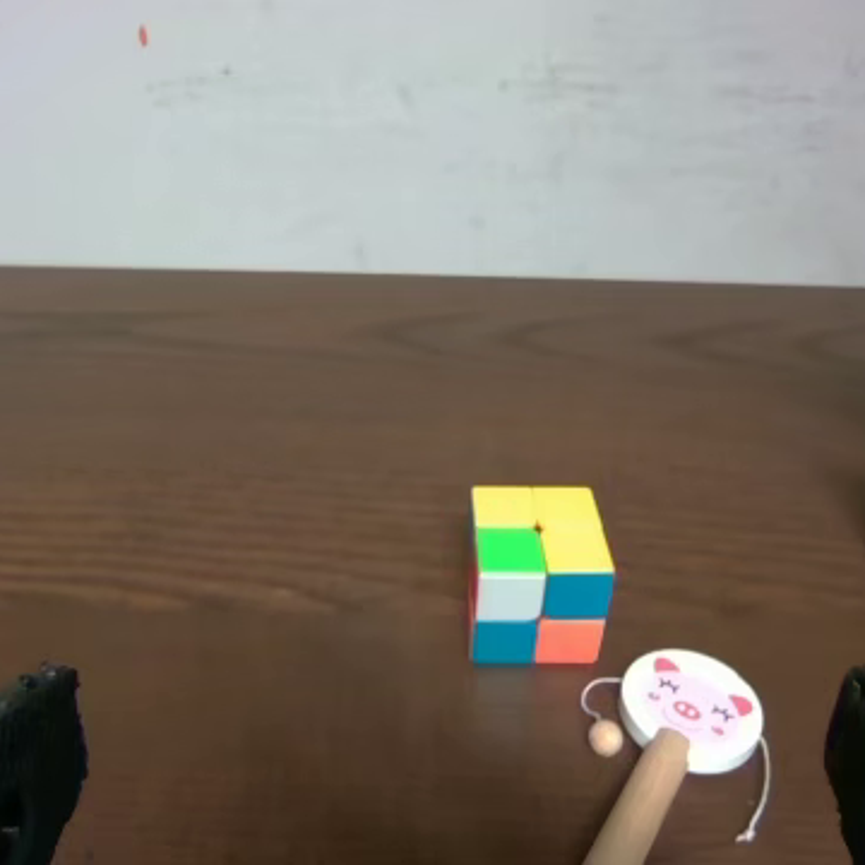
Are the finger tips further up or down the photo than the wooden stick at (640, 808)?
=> In the photo, the finger tips appear further up.
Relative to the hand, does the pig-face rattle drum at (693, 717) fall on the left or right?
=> Right, as far as I can tell.
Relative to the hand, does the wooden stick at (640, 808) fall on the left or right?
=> Right, as far as I can tell.
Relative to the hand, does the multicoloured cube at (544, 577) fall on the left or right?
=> Right, as far as I can tell.
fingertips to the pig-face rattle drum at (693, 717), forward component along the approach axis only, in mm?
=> It's 132 mm.
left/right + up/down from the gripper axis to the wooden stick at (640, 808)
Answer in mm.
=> It's 61 mm right and 142 mm down.
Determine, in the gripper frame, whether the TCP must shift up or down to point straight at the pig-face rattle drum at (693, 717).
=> The gripper should go down.
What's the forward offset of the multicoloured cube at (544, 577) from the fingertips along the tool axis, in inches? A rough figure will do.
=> About 6 in.
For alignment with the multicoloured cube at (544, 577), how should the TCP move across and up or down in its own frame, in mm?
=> Shift 35 mm right and 97 mm down.
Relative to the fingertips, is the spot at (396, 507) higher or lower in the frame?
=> In the frame, the spot at (396, 507) appears higher than the fingertips.
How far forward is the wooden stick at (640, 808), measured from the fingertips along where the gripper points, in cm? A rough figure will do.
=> Estimated 10 cm.
